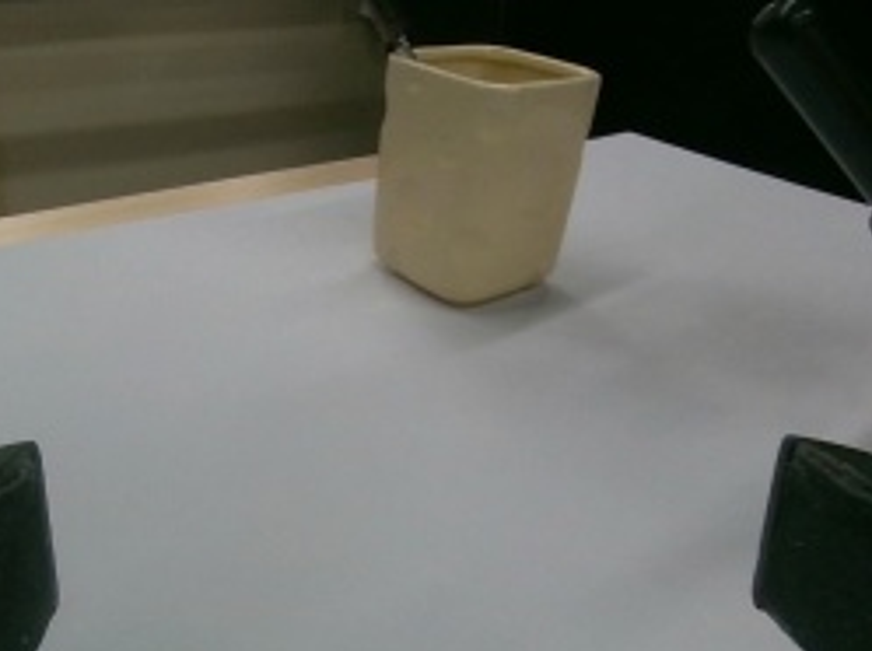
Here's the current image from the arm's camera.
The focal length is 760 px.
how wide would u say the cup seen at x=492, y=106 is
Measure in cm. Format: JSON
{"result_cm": 9.9}

